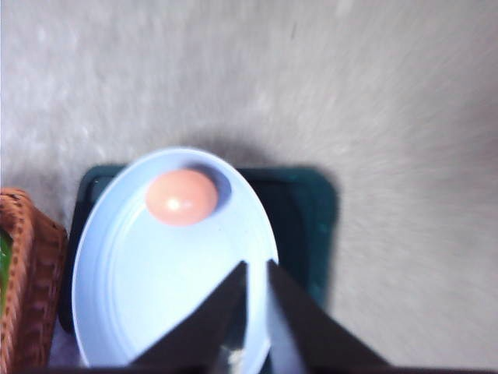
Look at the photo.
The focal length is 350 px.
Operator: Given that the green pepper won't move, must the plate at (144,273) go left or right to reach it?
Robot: left
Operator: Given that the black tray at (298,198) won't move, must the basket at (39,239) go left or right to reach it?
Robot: right
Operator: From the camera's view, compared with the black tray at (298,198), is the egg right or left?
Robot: left
